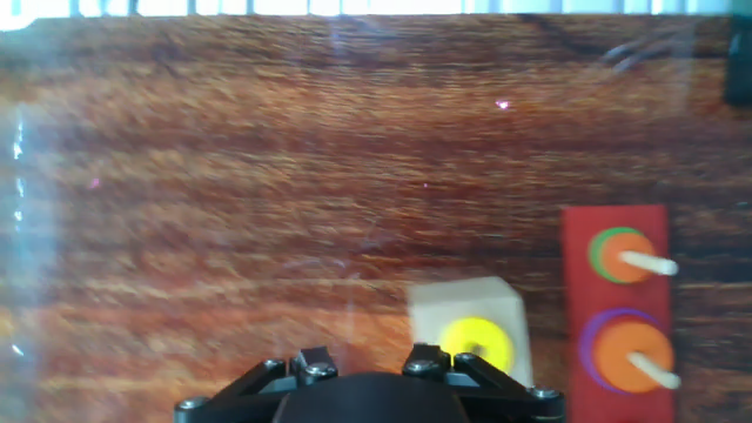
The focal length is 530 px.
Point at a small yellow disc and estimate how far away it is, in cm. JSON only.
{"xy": [471, 335], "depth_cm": 28.3}
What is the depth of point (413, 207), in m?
0.350
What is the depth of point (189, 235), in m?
0.355
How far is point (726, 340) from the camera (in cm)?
34.5
